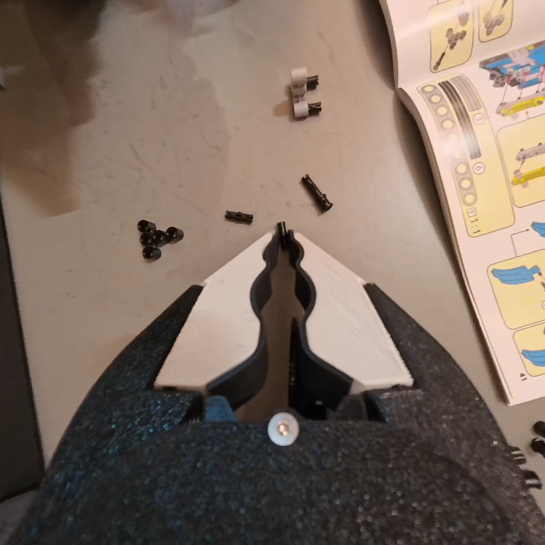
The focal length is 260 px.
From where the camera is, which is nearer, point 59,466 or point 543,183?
point 59,466

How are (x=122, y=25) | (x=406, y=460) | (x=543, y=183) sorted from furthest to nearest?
(x=122, y=25) → (x=543, y=183) → (x=406, y=460)

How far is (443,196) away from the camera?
5.24 inches

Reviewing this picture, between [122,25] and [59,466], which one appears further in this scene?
[122,25]

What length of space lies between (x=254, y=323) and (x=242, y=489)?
0.041 meters

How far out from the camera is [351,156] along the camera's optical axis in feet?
0.490

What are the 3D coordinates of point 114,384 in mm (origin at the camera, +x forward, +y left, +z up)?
(67, 38, -27)

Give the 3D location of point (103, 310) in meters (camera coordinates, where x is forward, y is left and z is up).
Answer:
(0.168, 0.102, -0.022)

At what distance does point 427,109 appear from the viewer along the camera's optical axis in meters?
0.131

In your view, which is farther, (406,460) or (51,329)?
(51,329)

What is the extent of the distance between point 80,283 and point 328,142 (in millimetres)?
174

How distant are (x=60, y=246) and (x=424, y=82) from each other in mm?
238

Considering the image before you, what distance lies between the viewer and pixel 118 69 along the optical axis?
168 mm

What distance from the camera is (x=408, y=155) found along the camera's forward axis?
0.145 meters

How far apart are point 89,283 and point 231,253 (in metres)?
0.090

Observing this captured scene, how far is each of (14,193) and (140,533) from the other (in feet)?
0.708

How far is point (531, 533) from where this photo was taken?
42 mm

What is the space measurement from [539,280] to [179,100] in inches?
9.10

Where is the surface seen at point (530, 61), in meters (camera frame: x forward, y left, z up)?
(0.125, -0.136, 0.111)

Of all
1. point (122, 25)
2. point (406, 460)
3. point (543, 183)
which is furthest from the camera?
point (122, 25)

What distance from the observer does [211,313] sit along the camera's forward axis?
0.085 meters

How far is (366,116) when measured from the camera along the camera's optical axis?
0.148 meters

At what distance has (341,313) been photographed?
8.3 cm
